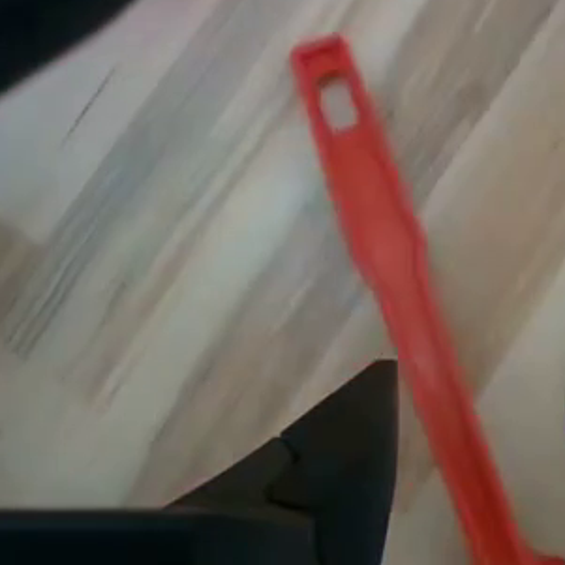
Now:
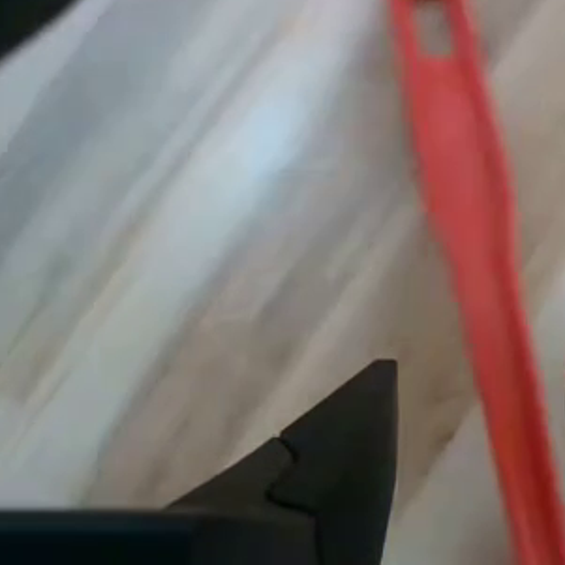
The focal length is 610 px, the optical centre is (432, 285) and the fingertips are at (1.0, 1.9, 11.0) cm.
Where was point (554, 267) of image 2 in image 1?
[540, 285]
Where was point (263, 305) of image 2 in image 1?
[289, 317]
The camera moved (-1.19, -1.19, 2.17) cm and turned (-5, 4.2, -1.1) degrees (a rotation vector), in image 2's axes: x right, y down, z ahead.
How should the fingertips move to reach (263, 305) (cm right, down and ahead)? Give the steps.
Match in image 1: (289, 317)
Lens distortion: small
With the camera's turn undone = (289, 317) rotated by (5, -4.2, 1.1) degrees = (241, 261)
Shift in y = 261 - 305 = -44 px
Pixels from centre = 261 - 285 = -24 px
Depth = (focal length * move down - pixels from centre * move ahead) / shift = (610 * (-1.19) - (-24) * 2.17) / (-44) = (-725.9 - (-52.08)) / (-44) = -673.82 / (-44) = 15.3 cm
Right of the camera = (x - centre x) * depth / focal length = (263 - 432) * 15.3 / 610 = -4.2 cm
Down from the camera = (y - centre y) * depth / focal length = (305 - 285) * 15.3 / 610 = 0.5 cm
Offset = (right, down, depth) - fingertips = (-4.2, 0.5, 15.3) - (1.0, 1.9, 11.0) = (-5.2, -1.4, 4.3) cm
Between the fingers? no
